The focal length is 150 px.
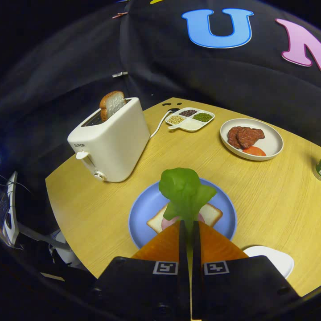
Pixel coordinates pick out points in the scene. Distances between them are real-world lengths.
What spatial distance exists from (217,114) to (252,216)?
452 mm

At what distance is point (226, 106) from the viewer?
575 mm

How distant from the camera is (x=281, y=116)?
39.6cm

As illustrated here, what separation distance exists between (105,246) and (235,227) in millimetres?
265

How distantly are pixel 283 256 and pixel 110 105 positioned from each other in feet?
1.679

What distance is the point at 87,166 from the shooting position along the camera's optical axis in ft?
1.047

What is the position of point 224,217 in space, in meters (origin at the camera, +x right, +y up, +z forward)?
(0.112, -0.121, 0.228)

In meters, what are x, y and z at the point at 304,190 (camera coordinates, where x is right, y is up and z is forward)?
(0.338, -0.083, 0.213)

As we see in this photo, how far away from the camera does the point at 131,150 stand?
36.0 cm

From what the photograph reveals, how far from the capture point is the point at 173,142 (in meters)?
0.437

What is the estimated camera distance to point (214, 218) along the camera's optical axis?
22.0cm

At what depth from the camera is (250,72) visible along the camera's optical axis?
0.372 metres

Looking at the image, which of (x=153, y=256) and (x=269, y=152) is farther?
(x=269, y=152)

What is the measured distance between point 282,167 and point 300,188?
8.1 cm

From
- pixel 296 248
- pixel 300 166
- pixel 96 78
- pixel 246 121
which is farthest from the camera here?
pixel 96 78

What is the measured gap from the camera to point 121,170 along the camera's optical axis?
1.103 feet

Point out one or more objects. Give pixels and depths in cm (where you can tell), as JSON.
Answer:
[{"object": "blue plate", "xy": [145, 206], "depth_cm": 27.7}, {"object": "bread", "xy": [210, 212], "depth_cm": 22.8}, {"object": "toaster", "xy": [111, 143], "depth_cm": 28.9}, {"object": "slice", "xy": [111, 103], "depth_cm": 30.7}, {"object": "leafy greens", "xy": [184, 193]}]

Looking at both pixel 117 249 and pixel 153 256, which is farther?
pixel 117 249
